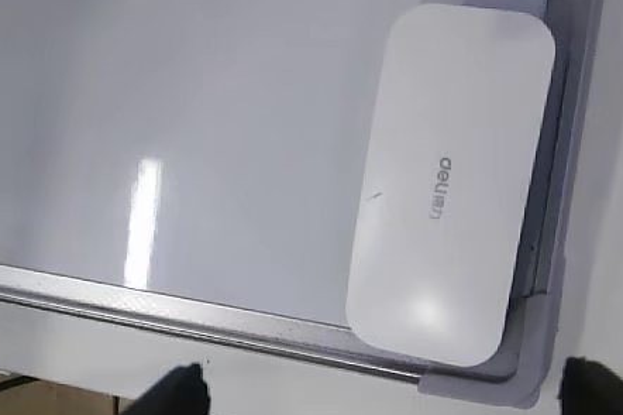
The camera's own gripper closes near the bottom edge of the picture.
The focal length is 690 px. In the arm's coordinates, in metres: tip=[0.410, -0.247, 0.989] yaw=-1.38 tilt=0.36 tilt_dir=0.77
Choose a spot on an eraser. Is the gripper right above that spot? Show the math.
Eraser: at (451, 181)
Going straight down, the gripper lands at: (449, 282)
Error right in the image ≈ 0.000 m
Error up in the image ≈ 0.038 m
Image right, in the arm's axes = (cos(yaw), sin(yaw)) = (cos(-1.38), sin(-1.38)) = (0.190, -0.982)
Image up, in the arm's axes = (-sin(yaw), cos(yaw)) = (0.982, 0.190)
Move = error right * image right + error up * image up = 0.000 * (0.190, -0.982) + 0.038 * (0.982, 0.190) = (0.037, 0.007) m
Goal = tip + move = (0.410, -0.247) + (0.037, 0.007) = (0.447, -0.240) m
Distance to move = sqrt(0.037^2 + 0.007^2) = 0.038 m
Lined up (within 0.02 m)? 0.038 >= 0.02, so no
